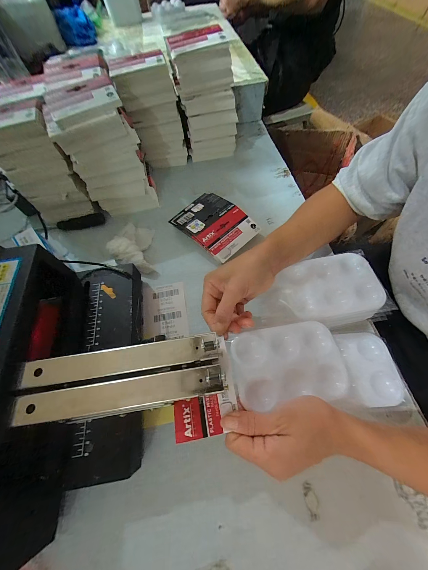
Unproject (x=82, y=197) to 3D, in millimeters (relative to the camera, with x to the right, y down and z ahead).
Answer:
(-247, -164, 398)

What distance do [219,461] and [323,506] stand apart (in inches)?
4.59

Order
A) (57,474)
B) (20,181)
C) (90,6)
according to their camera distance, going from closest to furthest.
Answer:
(57,474), (20,181), (90,6)

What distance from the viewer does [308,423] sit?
0.181 metres

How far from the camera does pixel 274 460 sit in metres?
0.175

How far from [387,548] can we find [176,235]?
477 mm

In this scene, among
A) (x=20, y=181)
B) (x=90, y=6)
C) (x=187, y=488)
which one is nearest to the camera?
(x=187, y=488)

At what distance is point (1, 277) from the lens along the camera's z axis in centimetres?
24.0

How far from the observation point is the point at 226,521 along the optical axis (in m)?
0.224

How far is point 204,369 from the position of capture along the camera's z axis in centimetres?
20.3

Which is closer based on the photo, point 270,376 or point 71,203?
point 270,376

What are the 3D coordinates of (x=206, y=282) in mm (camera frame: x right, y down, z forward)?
(-9, -3, 263)

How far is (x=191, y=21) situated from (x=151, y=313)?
47.36 inches

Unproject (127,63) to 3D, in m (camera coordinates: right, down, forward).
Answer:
(-0.153, -0.393, 0.376)

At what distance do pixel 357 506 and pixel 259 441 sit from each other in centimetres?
14.9

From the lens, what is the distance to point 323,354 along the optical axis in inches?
9.58

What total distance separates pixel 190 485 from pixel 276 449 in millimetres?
133

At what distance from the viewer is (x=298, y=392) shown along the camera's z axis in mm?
225

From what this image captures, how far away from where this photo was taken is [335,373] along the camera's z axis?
0.773 feet

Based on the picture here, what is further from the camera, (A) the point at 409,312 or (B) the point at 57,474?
(A) the point at 409,312

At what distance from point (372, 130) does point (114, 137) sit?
1.295 m

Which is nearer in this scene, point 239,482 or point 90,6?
point 239,482

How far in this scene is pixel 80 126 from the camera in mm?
307
